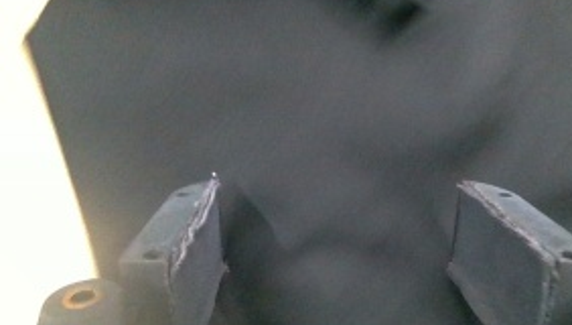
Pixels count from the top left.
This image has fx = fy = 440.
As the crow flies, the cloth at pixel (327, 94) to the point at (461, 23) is 0.073m.
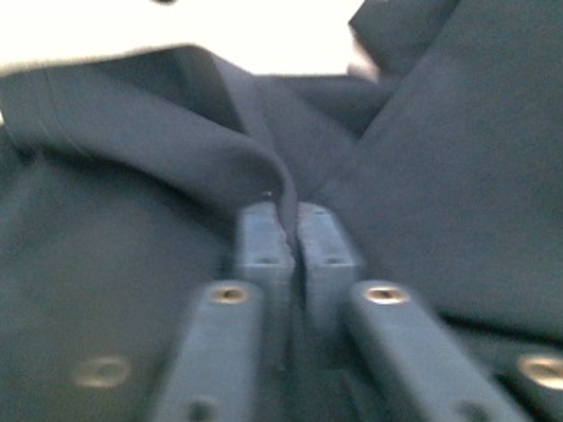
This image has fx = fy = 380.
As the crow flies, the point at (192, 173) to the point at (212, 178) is 0.007m.
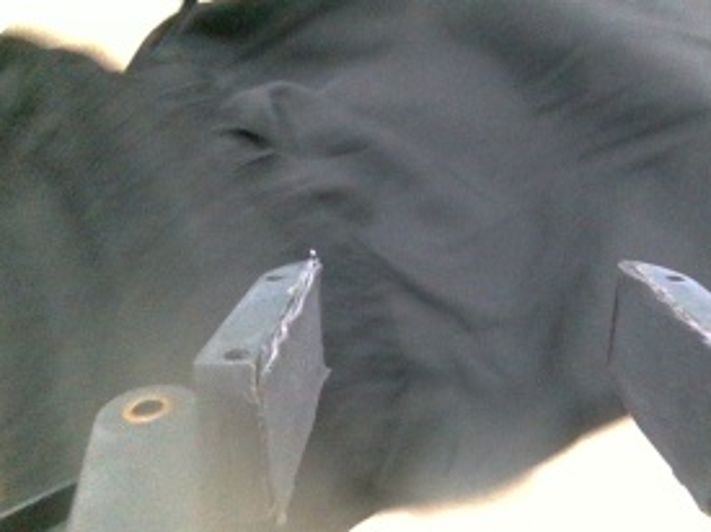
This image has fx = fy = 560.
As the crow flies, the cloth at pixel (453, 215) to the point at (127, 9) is 0.242m.
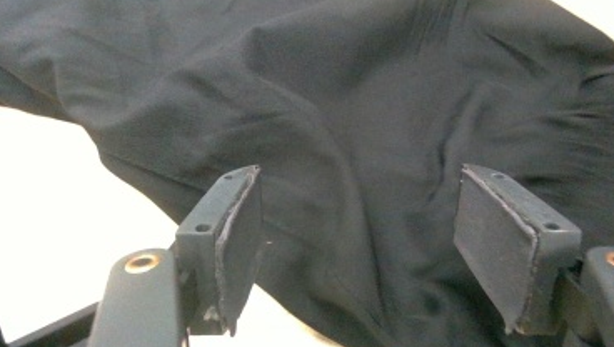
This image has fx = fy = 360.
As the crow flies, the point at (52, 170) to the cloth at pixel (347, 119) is 0.150m.
